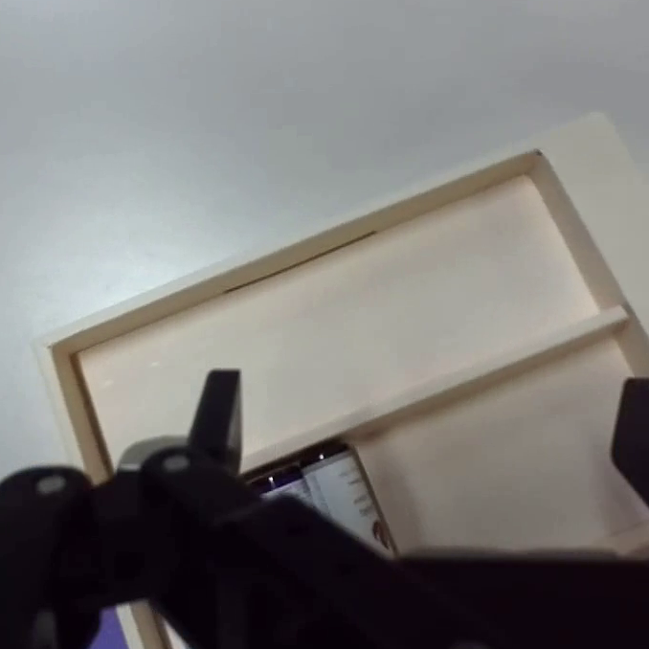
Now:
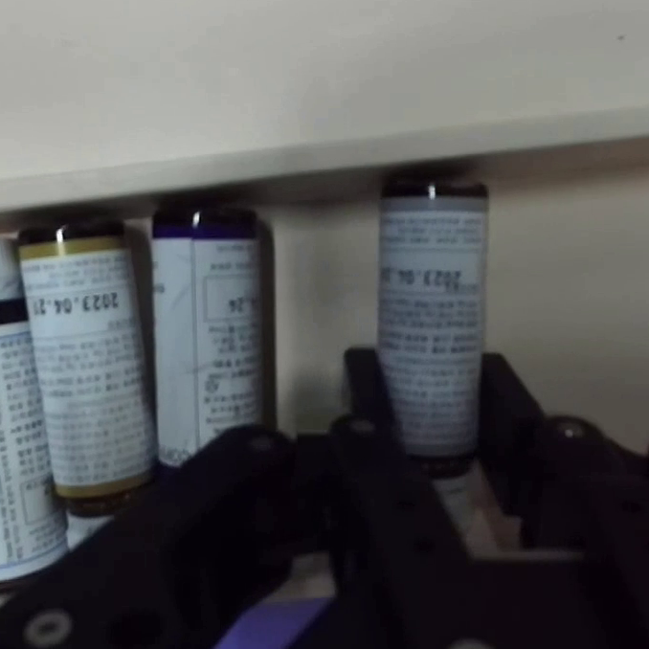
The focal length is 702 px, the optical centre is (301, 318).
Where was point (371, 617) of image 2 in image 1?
on the gripper
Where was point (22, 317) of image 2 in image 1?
hidden
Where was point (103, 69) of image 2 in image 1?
hidden
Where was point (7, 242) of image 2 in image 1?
hidden
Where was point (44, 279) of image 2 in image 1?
hidden
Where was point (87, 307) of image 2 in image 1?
hidden
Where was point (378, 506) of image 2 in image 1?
on the gripper
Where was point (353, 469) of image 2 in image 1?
on the gripper
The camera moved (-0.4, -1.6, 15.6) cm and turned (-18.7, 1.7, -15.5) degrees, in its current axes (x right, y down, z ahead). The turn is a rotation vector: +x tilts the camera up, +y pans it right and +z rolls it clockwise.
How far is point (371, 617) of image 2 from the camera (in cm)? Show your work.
In image 1: it moves with the camera, so can't triangulate
Depth: about 8.4 cm
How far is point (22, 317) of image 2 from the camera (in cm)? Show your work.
In image 1: hidden, so can't triangulate
Depth: about 15.3 cm
